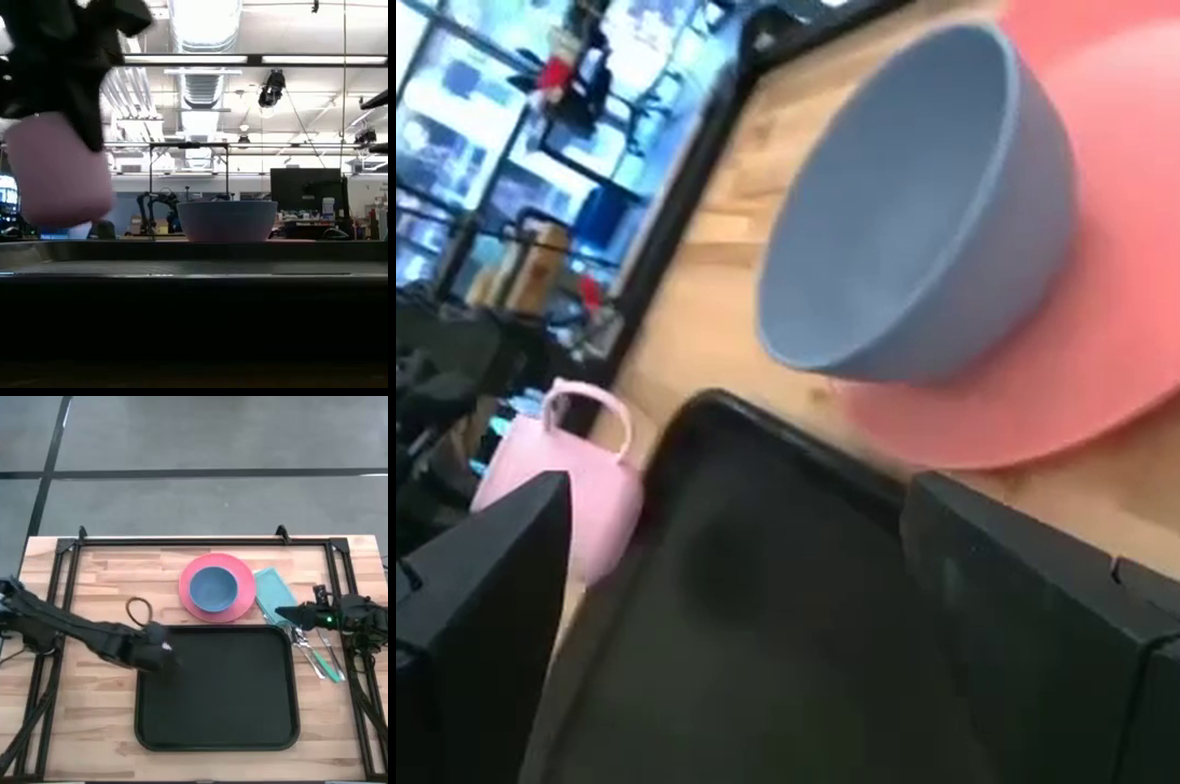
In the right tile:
Input: wrist camera vertical offset from the tool axis to the plate at <1179, 260>
Output: Up: 0.5 in.
Input: How far are you from the mug at <603, 505>? Measure from the fingertips.
Output: 12.0 in.
Input: Horizontal and vertical move so the jaws point at the bowl at <930, 207>?
Output: Right: 4.2 in, up: 0.7 in.
